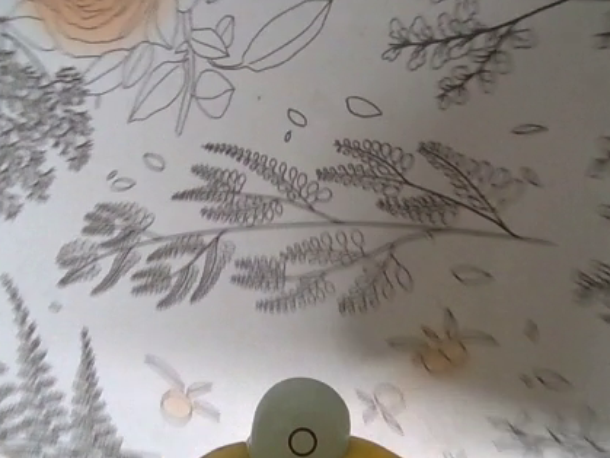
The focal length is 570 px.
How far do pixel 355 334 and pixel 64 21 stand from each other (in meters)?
0.095

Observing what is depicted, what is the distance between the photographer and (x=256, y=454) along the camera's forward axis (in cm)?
8.1

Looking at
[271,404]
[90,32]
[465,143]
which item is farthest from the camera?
[90,32]

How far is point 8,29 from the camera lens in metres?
0.134

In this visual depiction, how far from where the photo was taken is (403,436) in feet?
0.377

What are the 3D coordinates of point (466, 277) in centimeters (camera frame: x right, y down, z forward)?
(3.0, 0.9, 10.6)

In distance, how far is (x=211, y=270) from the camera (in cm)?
12.5

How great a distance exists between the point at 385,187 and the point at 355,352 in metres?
0.034

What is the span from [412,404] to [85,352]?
3.25 inches

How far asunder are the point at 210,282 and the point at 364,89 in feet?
0.172

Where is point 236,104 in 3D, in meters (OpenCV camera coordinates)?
(-0.014, -0.025, 0.117)

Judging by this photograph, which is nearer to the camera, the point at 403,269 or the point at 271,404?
the point at 271,404

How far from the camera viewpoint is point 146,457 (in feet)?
0.458

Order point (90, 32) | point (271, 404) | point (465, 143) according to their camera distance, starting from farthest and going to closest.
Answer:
point (90, 32) → point (465, 143) → point (271, 404)

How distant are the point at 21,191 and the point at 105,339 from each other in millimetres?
43

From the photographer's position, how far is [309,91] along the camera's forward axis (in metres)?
0.111

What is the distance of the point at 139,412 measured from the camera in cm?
13.8

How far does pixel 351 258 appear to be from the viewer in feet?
0.372

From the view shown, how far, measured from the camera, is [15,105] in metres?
0.137

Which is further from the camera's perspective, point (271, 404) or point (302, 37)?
point (302, 37)

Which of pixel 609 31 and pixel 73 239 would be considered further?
pixel 73 239

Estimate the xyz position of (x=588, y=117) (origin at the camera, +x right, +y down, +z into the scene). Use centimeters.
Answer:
(4.7, -1.8, 9.6)
